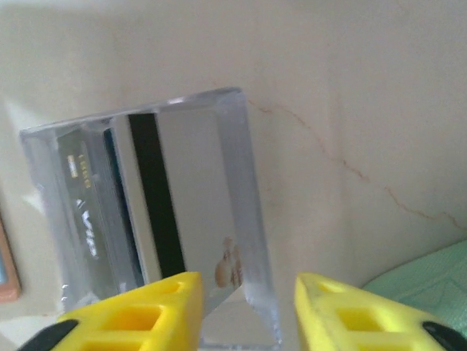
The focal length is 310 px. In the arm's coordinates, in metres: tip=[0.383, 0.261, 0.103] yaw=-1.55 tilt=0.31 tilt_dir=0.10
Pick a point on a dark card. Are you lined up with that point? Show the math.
Dark card: at (81, 210)
Going straight down, the gripper lands at: (252, 212)
Gap right in the image: about -0.087 m
Gap up in the image: about 0.005 m
Image right, in the arm's axes = (cos(yaw), sin(yaw)) = (cos(-1.55), sin(-1.55)) = (0.021, -1.000)
Image up, in the arm's axes = (-sin(yaw), cos(yaw)) = (1.000, 0.021)
Move = gap right * image right + gap up * image up = -0.087 * (0.021, -1.000) + 0.005 * (1.000, 0.021) = (0.003, 0.087) m
New position = tip + move = (0.383, 0.261) + (0.003, 0.087) = (0.386, 0.348) m
Length of the move = sqrt(0.003^2 + 0.087^2) = 0.087 m
Lined up (within 0.02 m)? 0.087 >= 0.02, so no
